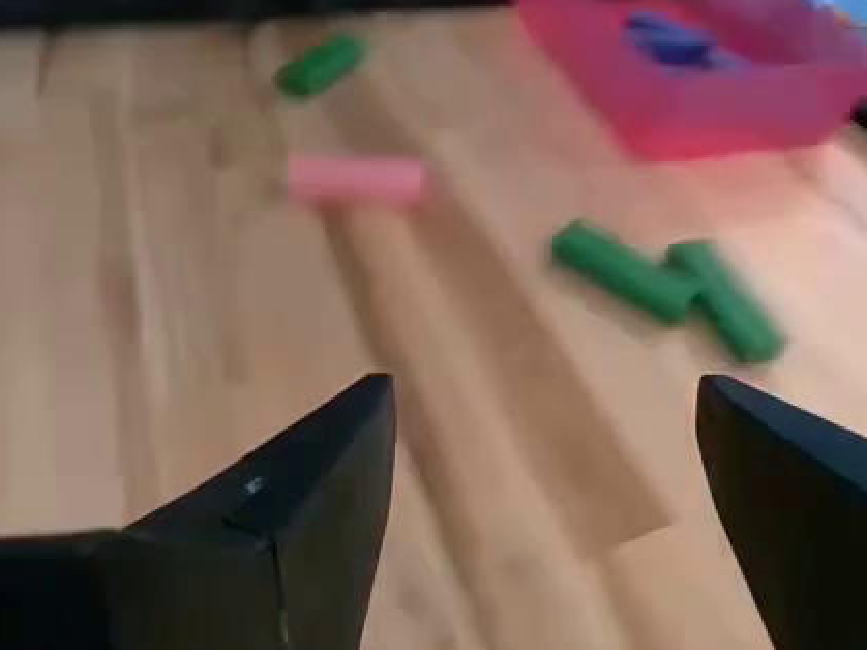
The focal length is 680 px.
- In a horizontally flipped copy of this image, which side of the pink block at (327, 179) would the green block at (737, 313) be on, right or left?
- left
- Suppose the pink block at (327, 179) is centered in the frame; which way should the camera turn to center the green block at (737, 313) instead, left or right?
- right
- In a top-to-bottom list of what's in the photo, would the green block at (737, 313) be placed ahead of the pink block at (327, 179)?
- no
